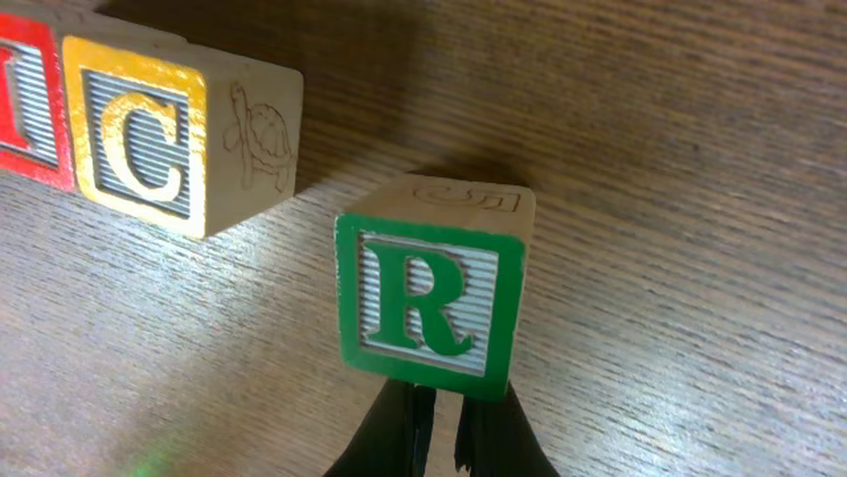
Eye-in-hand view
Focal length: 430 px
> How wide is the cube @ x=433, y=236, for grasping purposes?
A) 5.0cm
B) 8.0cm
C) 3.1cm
C)
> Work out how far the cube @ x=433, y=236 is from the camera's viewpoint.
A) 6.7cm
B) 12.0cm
A)
